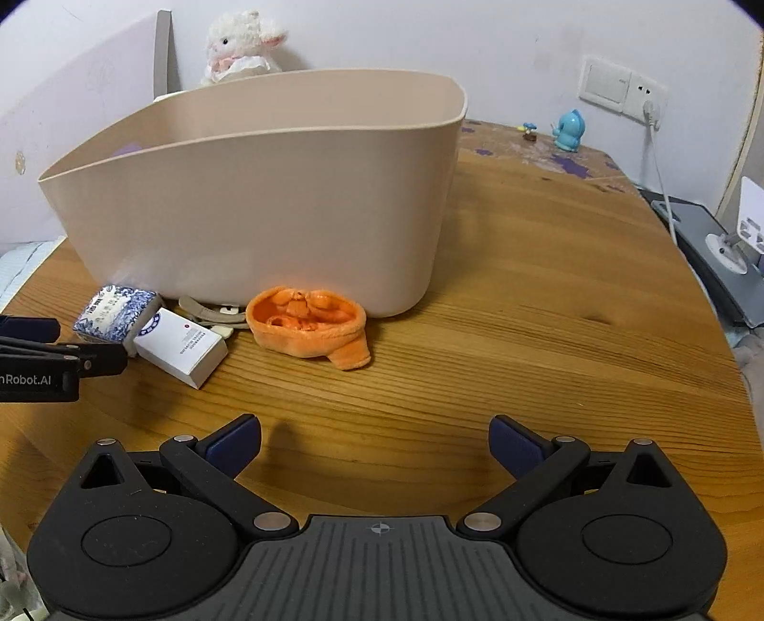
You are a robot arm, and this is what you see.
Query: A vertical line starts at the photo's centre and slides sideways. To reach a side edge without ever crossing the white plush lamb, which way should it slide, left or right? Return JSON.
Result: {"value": "right"}
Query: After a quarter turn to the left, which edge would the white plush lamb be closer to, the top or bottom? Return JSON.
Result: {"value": "bottom"}
